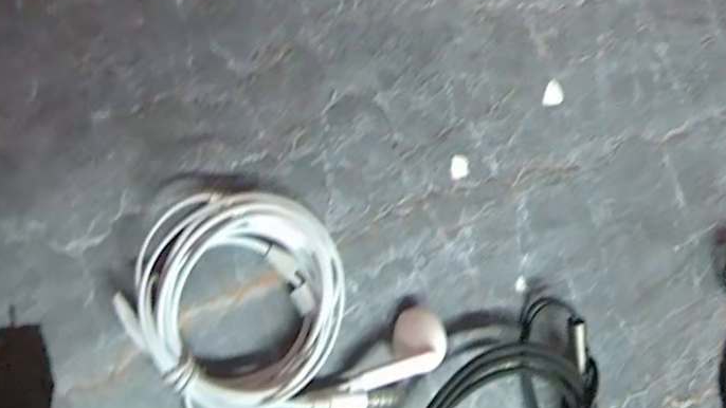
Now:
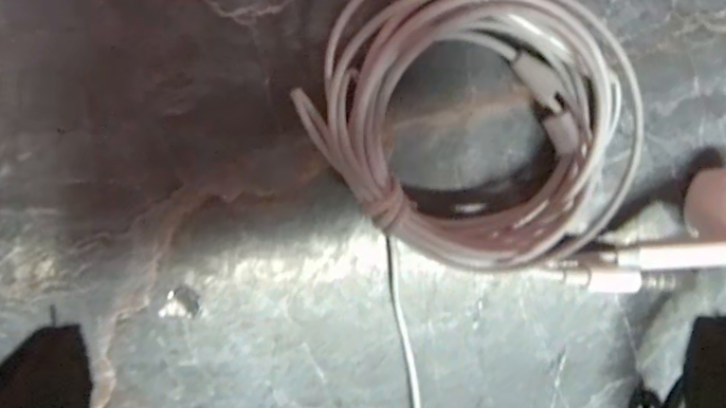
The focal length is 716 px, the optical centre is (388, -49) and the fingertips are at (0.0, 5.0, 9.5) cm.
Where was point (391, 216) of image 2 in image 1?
[183, 380]
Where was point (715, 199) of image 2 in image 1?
[409, 330]
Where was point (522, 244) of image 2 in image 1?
[280, 387]
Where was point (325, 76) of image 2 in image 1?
[135, 284]
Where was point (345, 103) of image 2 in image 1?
[150, 302]
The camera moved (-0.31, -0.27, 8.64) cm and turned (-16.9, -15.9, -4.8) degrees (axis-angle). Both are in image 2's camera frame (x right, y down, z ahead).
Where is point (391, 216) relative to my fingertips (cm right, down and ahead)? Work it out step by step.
Match in image 1: (183, 380)
Lens distortion: small, but non-square pixels can throw off triangulation
Depth by eye: about 13.0 cm
Right of the camera: about 0.1 cm
Down from the camera: about 4.5 cm
From the fingertips = (right, down, depth) - fingertips = (0.1, 4.5, 13.0) - (0.0, 5.0, 9.5) = (0.1, -0.5, 3.5) cm
Between the fingers? no
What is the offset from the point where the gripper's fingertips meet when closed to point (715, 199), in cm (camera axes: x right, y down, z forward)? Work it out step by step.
Match in image 1: (409, 330)
Lens distortion: small
With the camera's turn undone = (409, 330) rotated by (16.9, 15.9, 4.8) degrees = (581, 107)
Shift in x = 581 - 715 = -134 px
Pixels from centre = 581 - 388 = 193 px
Depth = (focal length * move right - pixels from centre * move ahead) / shift = (716 * (-0.31) - 193 * 8.64) / (-134) = (-221.96 - 1667.52) / (-134) = -1889.48 / (-134) = 14.1 cm
Right of the camera: about 6.5 cm
Down from the camera: about 4.6 cm
From the fingertips = (right, down, depth) - fingertips = (6.5, 4.6, 14.1) - (0.0, 5.0, 9.5) = (6.5, -0.4, 4.6) cm
Between the fingers? no
